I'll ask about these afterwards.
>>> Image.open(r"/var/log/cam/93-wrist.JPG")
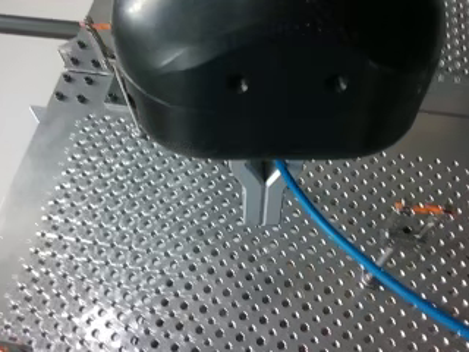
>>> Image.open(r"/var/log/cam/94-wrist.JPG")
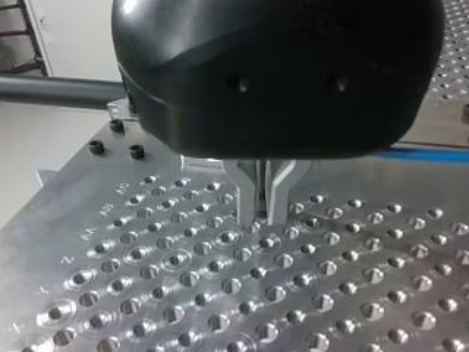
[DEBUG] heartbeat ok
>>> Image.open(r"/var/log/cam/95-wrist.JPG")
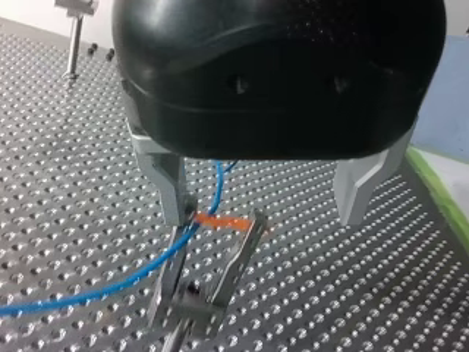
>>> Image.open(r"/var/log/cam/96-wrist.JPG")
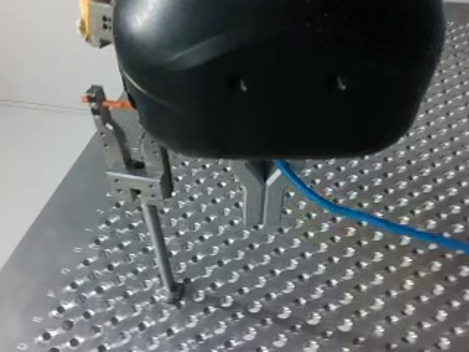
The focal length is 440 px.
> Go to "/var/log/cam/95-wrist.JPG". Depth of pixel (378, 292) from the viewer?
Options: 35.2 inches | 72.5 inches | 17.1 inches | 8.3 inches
17.1 inches
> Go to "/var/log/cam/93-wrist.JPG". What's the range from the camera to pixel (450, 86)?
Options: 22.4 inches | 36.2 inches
22.4 inches
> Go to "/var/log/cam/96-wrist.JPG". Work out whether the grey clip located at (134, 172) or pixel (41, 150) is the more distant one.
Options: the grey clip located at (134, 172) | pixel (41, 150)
pixel (41, 150)
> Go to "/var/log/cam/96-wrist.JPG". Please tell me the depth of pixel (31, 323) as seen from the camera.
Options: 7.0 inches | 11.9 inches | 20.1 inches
11.9 inches
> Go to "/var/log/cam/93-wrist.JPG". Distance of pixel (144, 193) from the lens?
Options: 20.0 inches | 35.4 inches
20.0 inches
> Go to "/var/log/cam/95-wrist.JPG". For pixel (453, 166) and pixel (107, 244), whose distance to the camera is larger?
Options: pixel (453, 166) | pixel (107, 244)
pixel (453, 166)
